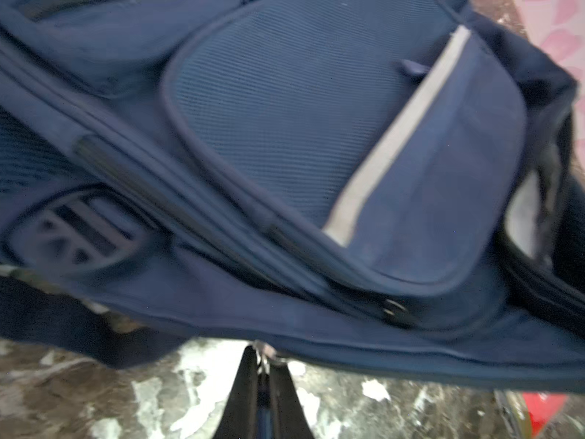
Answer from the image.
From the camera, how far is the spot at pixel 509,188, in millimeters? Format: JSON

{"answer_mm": 138}

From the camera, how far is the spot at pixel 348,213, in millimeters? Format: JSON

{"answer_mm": 92}

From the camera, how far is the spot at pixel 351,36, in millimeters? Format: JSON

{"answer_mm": 140}

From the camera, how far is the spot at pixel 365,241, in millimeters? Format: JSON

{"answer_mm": 90}

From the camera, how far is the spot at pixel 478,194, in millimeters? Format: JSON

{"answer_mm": 127}

